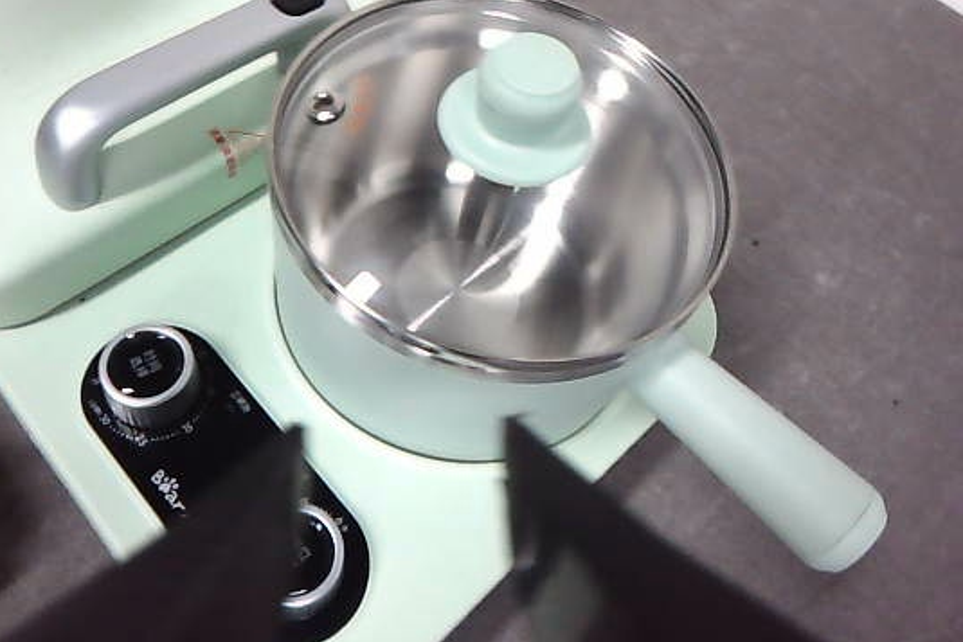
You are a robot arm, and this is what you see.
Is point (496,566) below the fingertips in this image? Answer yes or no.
Yes.
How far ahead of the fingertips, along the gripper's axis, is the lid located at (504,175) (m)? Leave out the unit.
0.133
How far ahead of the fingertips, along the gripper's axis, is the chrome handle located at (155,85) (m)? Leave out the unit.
0.193
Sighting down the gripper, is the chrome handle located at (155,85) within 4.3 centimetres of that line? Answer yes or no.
No.
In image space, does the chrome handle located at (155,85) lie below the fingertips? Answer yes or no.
No.
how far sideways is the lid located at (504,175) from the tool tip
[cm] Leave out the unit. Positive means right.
+3.1
